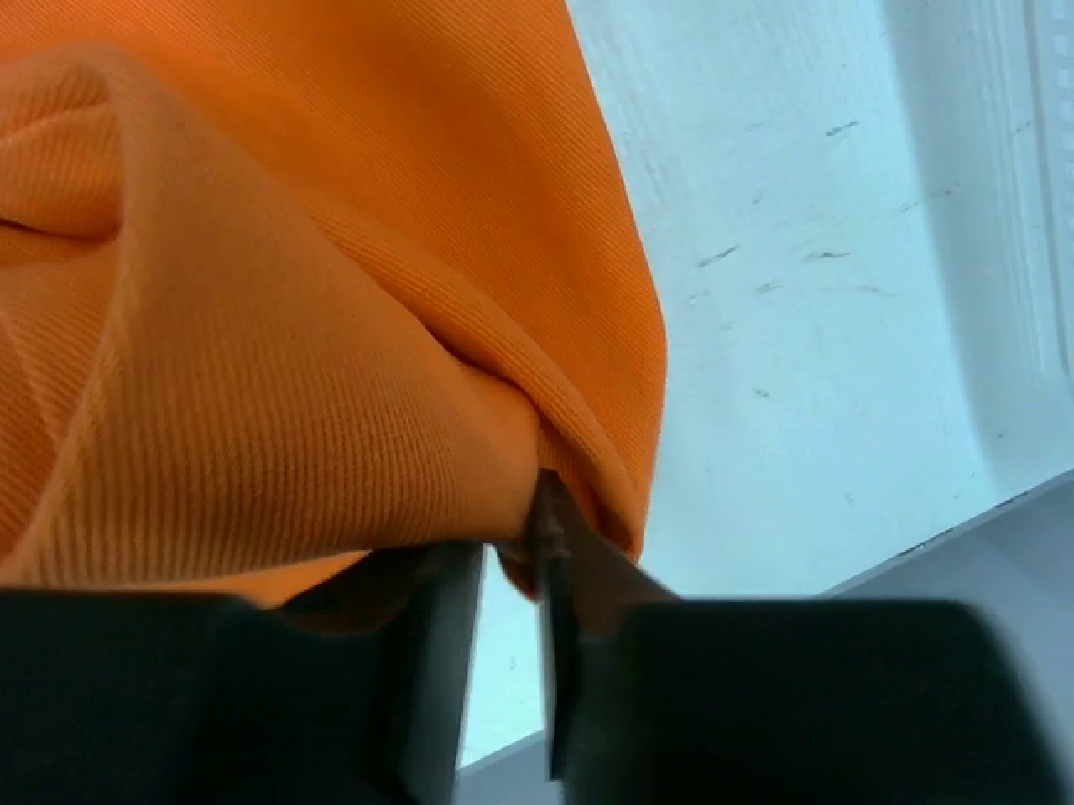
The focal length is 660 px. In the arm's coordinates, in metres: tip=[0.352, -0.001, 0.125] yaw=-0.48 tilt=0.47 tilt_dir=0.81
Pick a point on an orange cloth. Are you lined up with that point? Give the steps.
Orange cloth: at (218, 386)
Where the gripper would land: (481, 337)
Gap right in the image ≈ -0.043 m
Gap up in the image ≈ 0.044 m, after correcting for the viewing angle (in raw pixels, the point is below the landing spot)
Image right, in the arm's axes = (cos(yaw), sin(yaw)) = (cos(-0.48), sin(-0.48)) = (0.887, -0.462)
Image up, in the arm's axes = (-sin(yaw), cos(yaw)) = (0.462, 0.887)
Move = gap right * image right + gap up * image up = -0.043 * (0.887, -0.462) + 0.044 * (0.462, 0.887) = (-0.018, 0.059) m
New position = tip + move = (0.352, -0.001) + (-0.018, 0.059) = (0.334, 0.058) m
Length of the move = sqrt((-0.018)^2 + 0.059^2) = 0.062 m
Lined up (within 0.02 m)? 0.062 >= 0.02, so no
